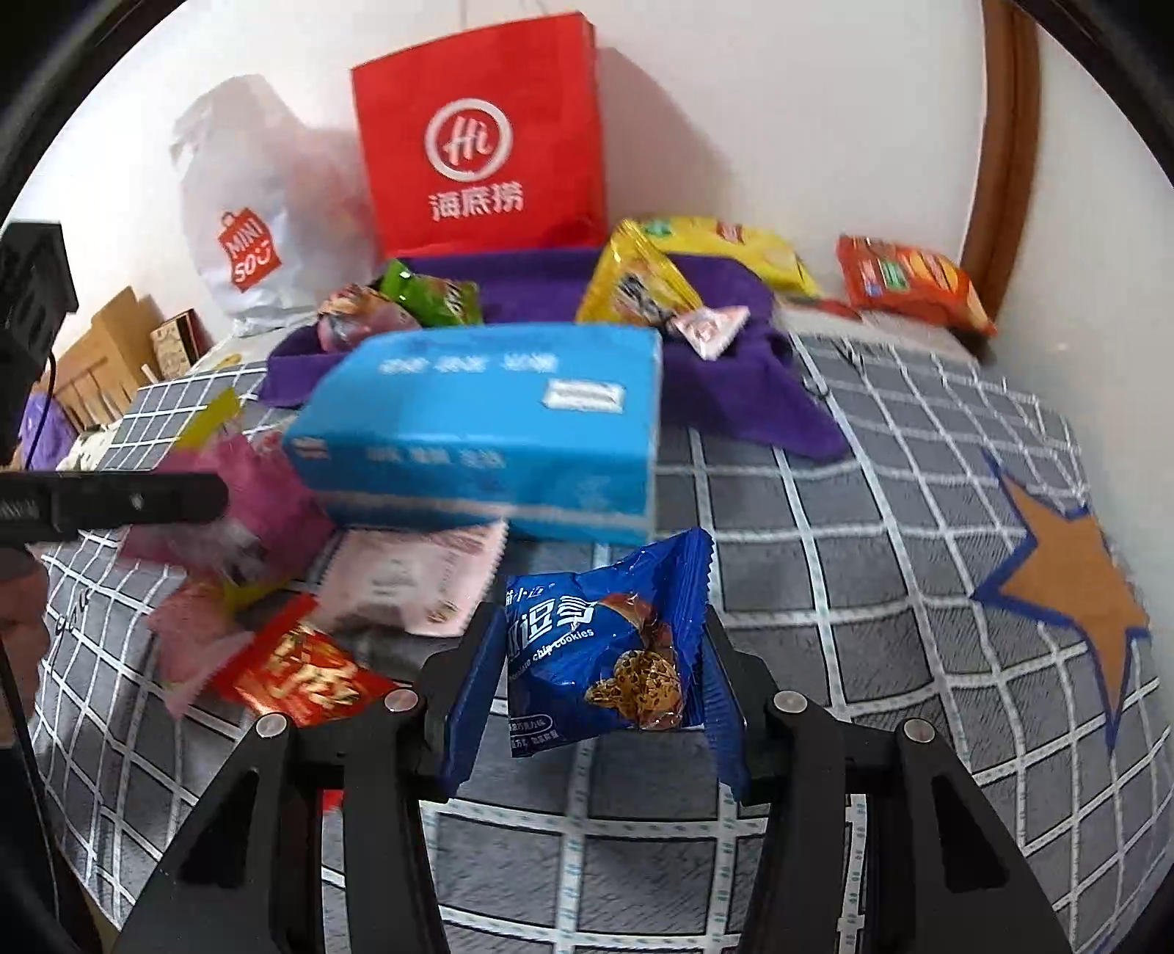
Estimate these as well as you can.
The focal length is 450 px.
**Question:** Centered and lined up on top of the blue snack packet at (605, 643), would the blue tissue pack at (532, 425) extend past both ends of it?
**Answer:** Yes.

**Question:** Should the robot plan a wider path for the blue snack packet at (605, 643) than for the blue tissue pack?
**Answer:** No.

